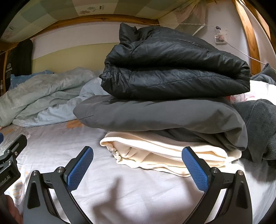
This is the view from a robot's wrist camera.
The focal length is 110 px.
Input: Out of the spot at <180, 185> and the spot at <171, 45>, which is closer in?
Output: spot at <171, 45>
Input: Find the depth of the cream garment near <164, 154>. (in millimeters) Number only.
Output: 145
Input: i need the depth for the spot at <166, 127>
(in millimeters) Number only.
Output: 127
Input: What's the depth of the spot at <165, 73> in this frame? (in millimeters) Number only.
Output: 130
Input: Could you estimate how far the spot at <219, 110> is from the camera? (in millimeters) Number only.
Output: 105
Input: Distance of the spot at <173, 55> from the lens? (in millimeters) Number only.
Output: 114
